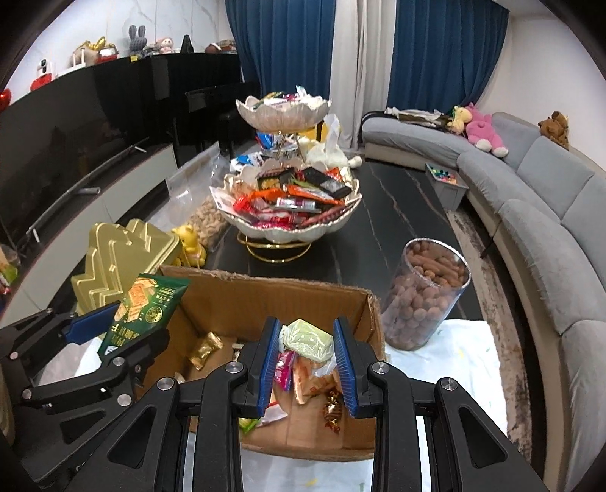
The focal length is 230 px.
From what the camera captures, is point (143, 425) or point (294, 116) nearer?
point (143, 425)

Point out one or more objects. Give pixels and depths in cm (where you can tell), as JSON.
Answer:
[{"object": "grey sofa", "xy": [530, 212]}, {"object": "pale green wrapped snack", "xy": [308, 339], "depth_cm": 11.7}]

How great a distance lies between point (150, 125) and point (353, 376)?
75.38 inches

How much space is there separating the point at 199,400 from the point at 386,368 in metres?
0.065

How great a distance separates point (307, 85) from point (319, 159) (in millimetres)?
1889

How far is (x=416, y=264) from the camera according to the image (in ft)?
0.969

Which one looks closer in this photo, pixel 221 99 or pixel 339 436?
pixel 339 436

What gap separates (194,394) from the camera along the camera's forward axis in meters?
0.063

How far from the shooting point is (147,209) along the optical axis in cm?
126.4

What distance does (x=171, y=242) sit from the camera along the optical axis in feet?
1.061

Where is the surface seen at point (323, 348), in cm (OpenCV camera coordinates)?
(0.9, 4.5, 11.4)

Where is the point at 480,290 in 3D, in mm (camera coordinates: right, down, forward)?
(843, 146, 895)

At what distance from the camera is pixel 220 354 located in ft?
0.966

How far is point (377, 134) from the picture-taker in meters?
1.466

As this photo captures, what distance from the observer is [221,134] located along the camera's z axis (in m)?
1.641

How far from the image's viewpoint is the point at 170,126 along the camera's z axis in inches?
48.62

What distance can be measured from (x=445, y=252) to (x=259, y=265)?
1.070ft

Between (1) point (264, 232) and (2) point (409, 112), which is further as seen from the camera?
(2) point (409, 112)
